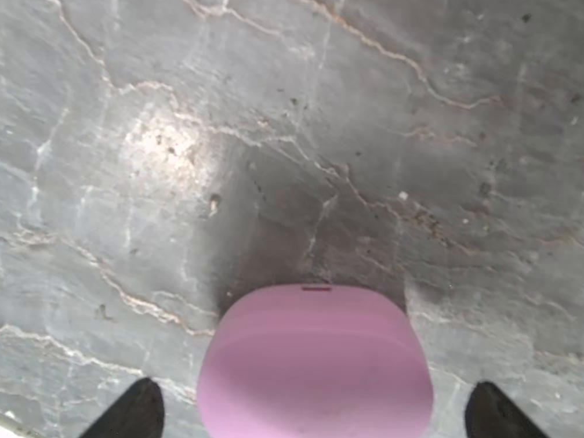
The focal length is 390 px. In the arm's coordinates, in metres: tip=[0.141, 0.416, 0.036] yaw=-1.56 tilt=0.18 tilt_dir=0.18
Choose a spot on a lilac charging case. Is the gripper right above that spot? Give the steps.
Lilac charging case: pixel (314, 382)
Spot straight below the gripper: (313, 399)
Error right in the image ≈ 0.000 m
Error up in the image ≈ 0.008 m
Image right, in the arm's axes = (cos(yaw), sin(yaw)) = (cos(-1.56), sin(-1.56)) = (0.011, -1.000)
Image up, in the arm's axes = (-sin(yaw), cos(yaw)) = (1.000, 0.011)
Move = error right × image right + error up × image up = 0.000 × (0.011, -1.000) + 0.008 × (1.000, 0.011) = (0.008, 0.000) m
New position = tip + move = (0.141, 0.416) + (0.008, 0.000) = (0.149, 0.416) m
Distance to move = √(0.008² + 0.000²) = 0.008 m
Lined up (within 0.02 m)? 0.008 < 0.02, so yes
